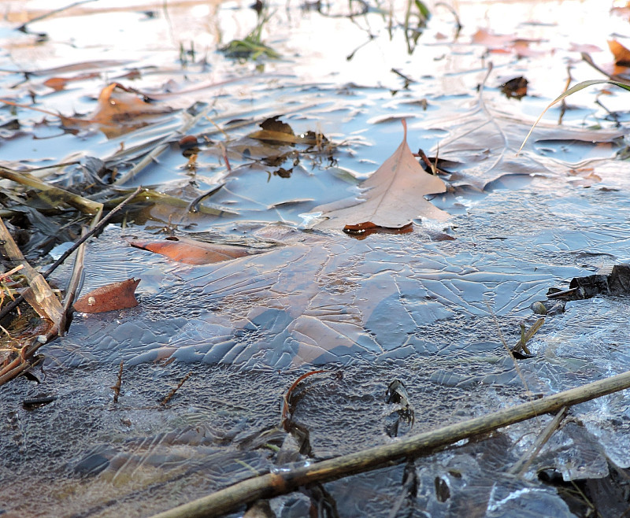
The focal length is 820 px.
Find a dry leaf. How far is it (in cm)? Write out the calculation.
Location: (390, 194)
Endpoints: (317, 226), (437, 177)
Size in the image = √((437 − 317)² + (226 − 177)²) = 130 px
Real size ≈ 8.6 cm
Distance from the camera = focal length × real size / size in the image = 820 × 8.6 / 130 = 54.2 cm
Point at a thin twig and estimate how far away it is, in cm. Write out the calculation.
Location: (73, 285)
Endpoints: (61, 335), (97, 214)
Size in the image = √((97 − 61)² + (335 − 214)²) = 126 px
Real size ≈ 7.0 cm
Distance from the camera = focal length × real size / size in the image = 820 × 7.0 / 126 = 45.6 cm
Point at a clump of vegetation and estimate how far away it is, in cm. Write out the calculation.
Location: (251, 44)
Endpoints: (227, 57), (268, 19)
Size in the image = √((268 − 227)² + (57 − 19)²) = 56 px
Real size ≈ 7.3 cm
Distance from the camera = focal length × real size / size in the image = 820 × 7.3 / 56 = 106.9 cm
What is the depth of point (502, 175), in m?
0.587
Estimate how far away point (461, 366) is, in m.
0.406
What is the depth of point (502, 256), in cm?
48.2
